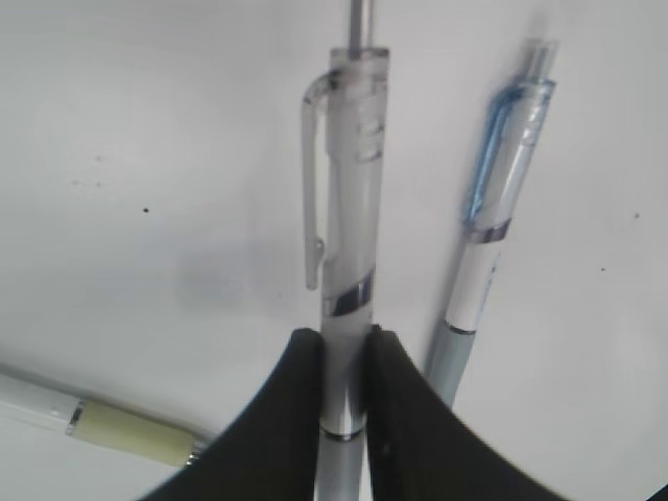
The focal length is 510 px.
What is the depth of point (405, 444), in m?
0.075
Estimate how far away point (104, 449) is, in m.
0.180
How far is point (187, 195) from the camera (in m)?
0.155
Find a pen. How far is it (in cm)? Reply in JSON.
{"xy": [518, 110], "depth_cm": 15.5}
